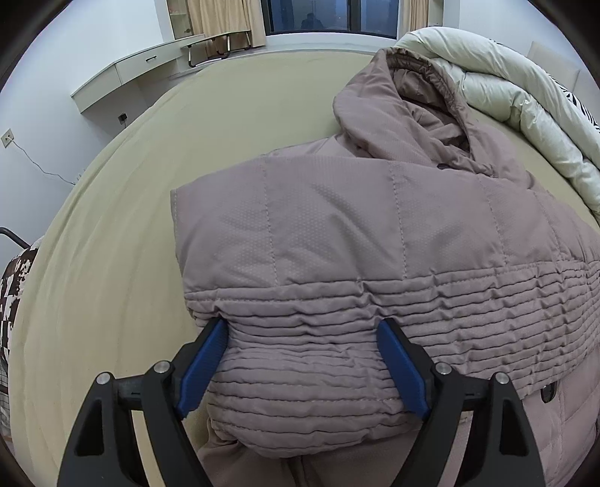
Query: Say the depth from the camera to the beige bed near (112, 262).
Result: 213 millimeters
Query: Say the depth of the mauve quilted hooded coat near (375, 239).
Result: 115 millimeters
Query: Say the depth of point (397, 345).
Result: 90 millimeters
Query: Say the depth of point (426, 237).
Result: 115 millimeters
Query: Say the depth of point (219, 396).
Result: 95 millimeters
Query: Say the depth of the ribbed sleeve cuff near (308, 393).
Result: 89 millimeters
